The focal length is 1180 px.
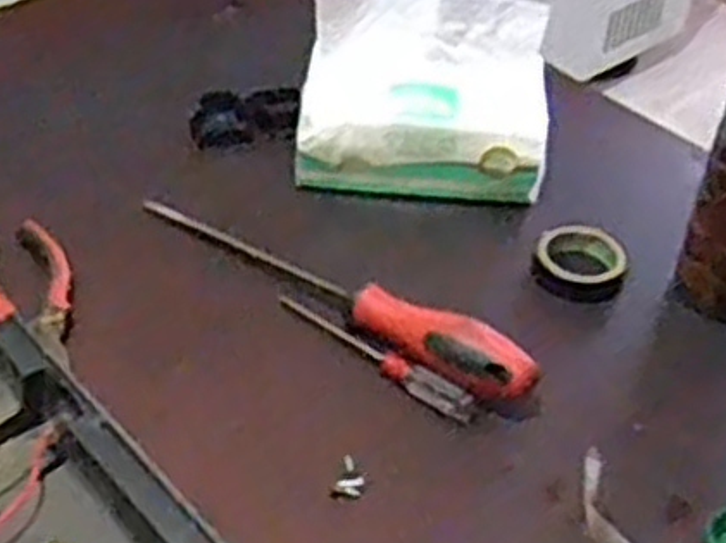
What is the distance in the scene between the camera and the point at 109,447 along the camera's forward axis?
1.538 ft

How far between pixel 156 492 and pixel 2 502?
0.230ft

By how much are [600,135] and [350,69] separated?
0.696 feet

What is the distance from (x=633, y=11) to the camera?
85.05 inches

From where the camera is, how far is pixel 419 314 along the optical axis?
1.936 feet

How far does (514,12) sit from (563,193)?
0.204 m

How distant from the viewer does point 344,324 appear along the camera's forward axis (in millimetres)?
606

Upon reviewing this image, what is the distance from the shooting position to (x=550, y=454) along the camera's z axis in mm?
553

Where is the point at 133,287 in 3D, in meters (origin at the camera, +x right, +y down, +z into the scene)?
(-0.125, 0.009, 0.640)

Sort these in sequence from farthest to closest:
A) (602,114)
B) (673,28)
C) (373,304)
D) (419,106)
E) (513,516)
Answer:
(673,28), (602,114), (419,106), (373,304), (513,516)

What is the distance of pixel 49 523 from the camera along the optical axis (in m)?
0.463

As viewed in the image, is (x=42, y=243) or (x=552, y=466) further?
(x=42, y=243)

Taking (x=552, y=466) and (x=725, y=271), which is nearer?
(x=552, y=466)

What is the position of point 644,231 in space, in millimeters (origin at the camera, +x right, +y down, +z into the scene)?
(194, -27, 829)

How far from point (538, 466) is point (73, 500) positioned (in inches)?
8.33

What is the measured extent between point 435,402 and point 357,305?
65 millimetres

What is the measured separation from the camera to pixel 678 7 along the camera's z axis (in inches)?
87.08

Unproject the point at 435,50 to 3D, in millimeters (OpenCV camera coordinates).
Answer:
(42, -128, 694)

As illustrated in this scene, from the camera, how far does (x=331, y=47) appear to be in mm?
704

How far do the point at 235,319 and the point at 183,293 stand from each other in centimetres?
3.6

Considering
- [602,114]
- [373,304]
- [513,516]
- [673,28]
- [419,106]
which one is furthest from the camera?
[673,28]

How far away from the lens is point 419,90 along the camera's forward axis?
68.7cm

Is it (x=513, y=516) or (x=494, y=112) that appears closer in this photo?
(x=513, y=516)
